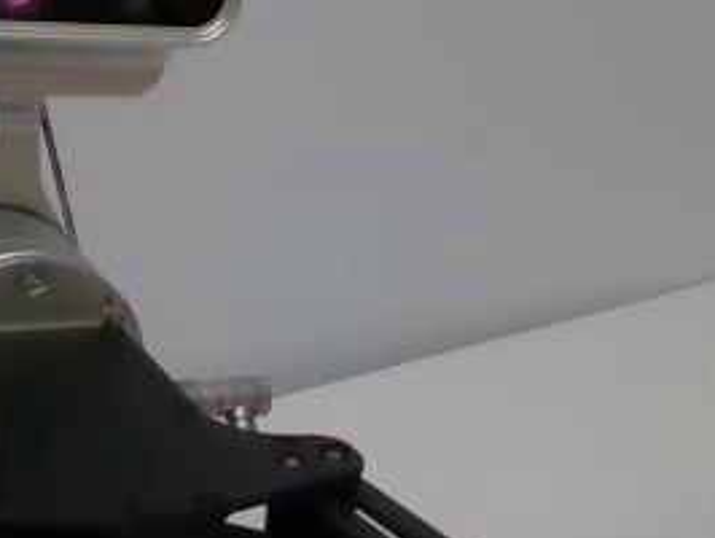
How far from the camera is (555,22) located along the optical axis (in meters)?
0.88

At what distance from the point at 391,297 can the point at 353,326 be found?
0.03 meters

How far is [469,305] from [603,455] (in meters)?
0.22

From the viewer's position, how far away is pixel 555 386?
804 mm

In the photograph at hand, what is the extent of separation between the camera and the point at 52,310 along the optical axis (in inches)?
14.30

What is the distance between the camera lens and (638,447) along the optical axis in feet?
2.30

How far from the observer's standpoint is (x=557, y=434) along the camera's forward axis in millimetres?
735

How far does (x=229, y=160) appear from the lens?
0.86m

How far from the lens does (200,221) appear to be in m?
0.87

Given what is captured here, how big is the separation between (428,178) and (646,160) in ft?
0.41

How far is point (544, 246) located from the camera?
2.974ft

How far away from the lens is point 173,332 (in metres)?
0.88

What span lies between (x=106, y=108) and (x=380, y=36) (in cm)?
15.0

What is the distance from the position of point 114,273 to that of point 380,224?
14.6 cm

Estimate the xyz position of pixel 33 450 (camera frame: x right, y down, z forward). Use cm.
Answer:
(-6.3, 3.5, 31.4)

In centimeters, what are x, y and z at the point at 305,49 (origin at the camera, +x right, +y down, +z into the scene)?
(-2.8, -11.6, 85.7)

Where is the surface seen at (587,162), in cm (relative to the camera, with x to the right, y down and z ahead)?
(12.7, -5.9, 90.1)
